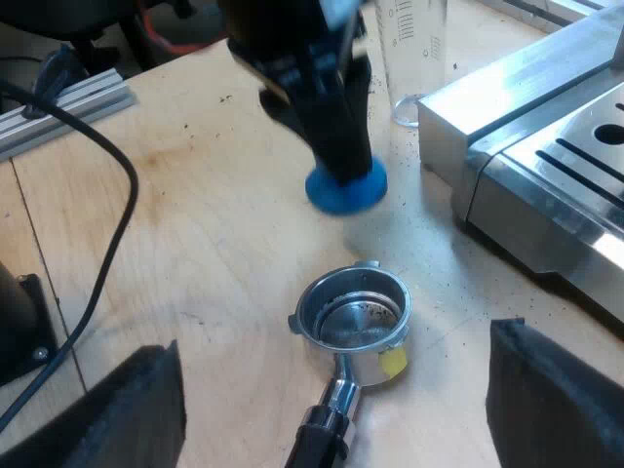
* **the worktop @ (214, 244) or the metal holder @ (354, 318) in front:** metal holder
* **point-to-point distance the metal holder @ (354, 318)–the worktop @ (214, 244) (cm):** 13.0
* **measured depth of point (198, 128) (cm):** 50.4
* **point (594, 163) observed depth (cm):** 32.3
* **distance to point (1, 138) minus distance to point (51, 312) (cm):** 11.6
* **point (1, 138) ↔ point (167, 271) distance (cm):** 22.5
